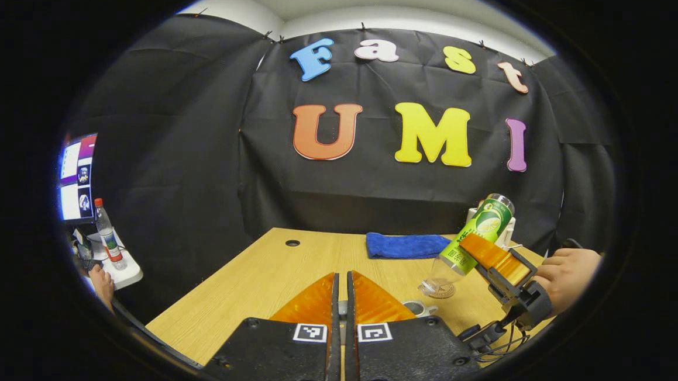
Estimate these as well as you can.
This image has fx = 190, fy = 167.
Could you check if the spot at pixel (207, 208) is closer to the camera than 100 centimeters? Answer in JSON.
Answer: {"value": true}
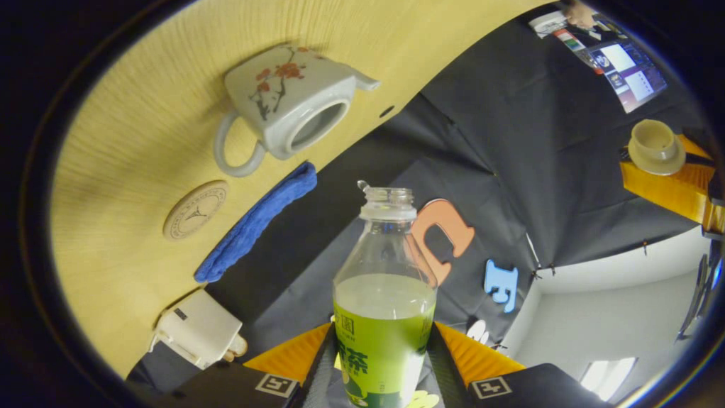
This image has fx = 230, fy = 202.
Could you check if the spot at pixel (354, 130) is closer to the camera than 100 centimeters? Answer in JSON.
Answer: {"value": true}
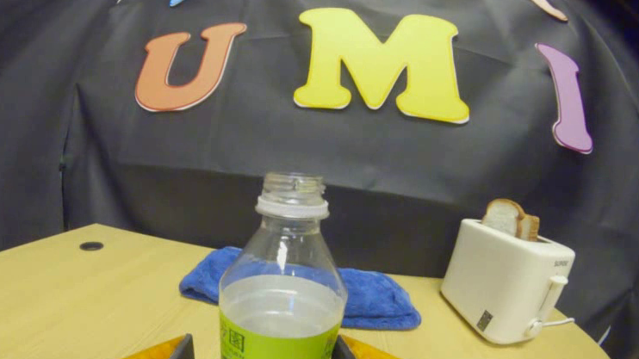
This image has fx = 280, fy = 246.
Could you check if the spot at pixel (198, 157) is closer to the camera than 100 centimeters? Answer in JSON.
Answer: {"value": true}
